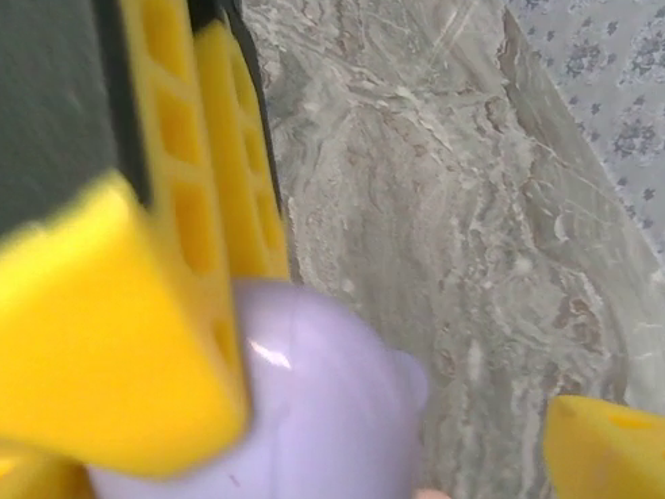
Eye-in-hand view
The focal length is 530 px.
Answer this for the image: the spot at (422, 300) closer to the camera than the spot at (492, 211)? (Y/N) Y
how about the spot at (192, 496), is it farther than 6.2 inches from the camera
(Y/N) N
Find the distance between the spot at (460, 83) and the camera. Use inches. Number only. 22.1
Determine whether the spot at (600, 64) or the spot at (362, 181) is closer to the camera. spot at (362, 181)
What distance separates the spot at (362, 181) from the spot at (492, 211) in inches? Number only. 5.1
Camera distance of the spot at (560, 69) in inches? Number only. 24.6
